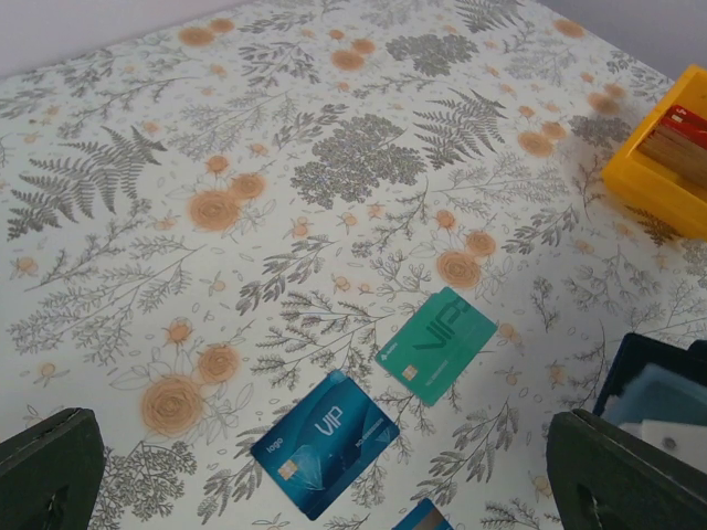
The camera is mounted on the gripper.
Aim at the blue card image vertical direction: down
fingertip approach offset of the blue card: 168mm
